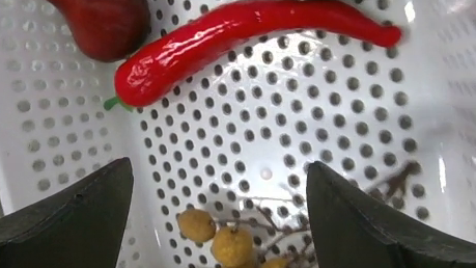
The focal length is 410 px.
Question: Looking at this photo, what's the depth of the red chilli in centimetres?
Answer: 22.4 centimetres

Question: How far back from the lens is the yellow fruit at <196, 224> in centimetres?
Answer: 23.8 centimetres

